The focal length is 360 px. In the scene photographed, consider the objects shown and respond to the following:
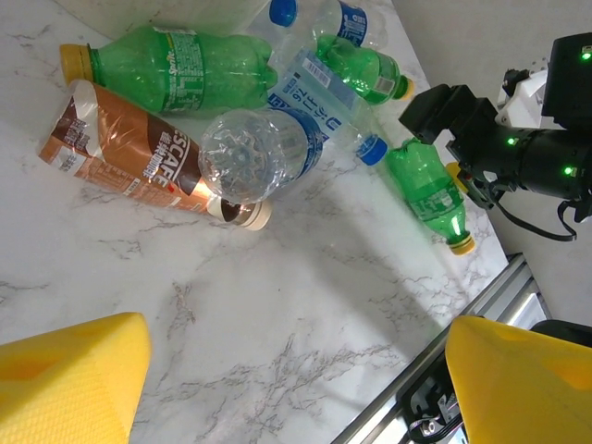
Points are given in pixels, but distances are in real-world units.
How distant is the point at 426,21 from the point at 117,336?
0.73m

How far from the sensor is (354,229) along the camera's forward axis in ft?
1.32

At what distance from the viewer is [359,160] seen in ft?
1.45

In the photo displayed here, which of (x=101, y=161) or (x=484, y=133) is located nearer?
(x=101, y=161)

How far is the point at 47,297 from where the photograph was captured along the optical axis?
0.23 meters

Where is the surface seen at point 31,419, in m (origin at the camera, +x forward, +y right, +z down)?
(0.056, -0.041, 0.031)

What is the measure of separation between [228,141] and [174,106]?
0.267 feet

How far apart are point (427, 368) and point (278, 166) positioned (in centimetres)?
30.6

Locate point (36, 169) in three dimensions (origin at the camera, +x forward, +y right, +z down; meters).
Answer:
(0.240, -0.173, -0.034)

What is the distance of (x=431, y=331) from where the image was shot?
43.0 cm

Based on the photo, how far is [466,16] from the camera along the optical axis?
59.4cm

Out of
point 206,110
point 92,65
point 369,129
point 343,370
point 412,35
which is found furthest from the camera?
point 412,35

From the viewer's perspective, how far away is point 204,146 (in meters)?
0.24

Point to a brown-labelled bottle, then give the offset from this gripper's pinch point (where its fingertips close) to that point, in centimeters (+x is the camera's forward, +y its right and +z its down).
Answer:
(130,153), offset (12.8, -10.3, -7.1)

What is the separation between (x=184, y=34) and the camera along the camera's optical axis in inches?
10.68

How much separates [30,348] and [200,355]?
0.688 feet

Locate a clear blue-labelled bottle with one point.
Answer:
(268, 148)

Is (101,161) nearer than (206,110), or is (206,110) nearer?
(101,161)

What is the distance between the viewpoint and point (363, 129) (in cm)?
38.4
